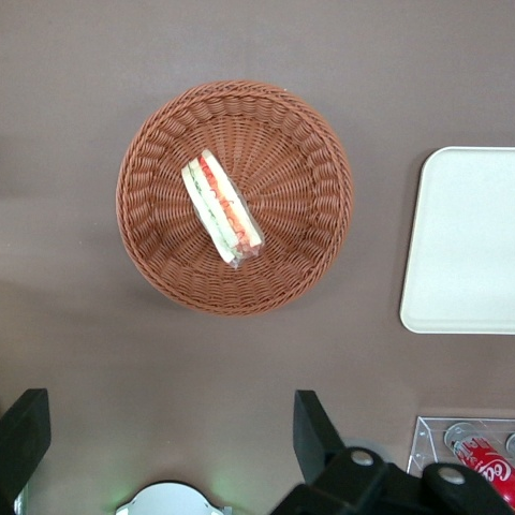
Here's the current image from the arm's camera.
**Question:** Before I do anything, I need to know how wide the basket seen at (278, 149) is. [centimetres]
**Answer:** Maybe 29.0 cm.

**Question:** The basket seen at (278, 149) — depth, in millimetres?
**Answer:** Close to 539 mm.

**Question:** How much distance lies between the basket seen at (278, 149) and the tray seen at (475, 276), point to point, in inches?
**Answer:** approx 13.5 in

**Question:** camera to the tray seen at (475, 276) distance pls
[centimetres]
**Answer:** 59.4 cm or so.

